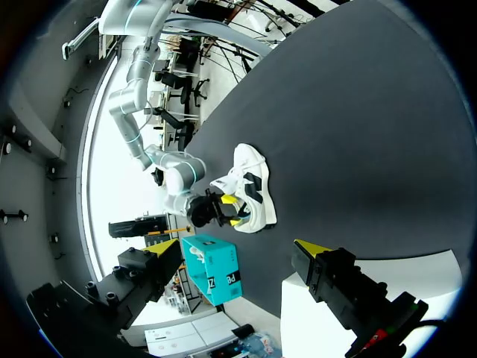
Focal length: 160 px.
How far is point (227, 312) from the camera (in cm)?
254.3
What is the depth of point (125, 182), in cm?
273.9
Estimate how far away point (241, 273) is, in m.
0.63
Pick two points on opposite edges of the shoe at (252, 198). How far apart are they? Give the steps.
Physical span ~ 21.4 cm
Opposite edges: (234, 164), (266, 224)
Span in the image = sqrt((266 - 234)**2 + (224 - 164)**2) = 68 px
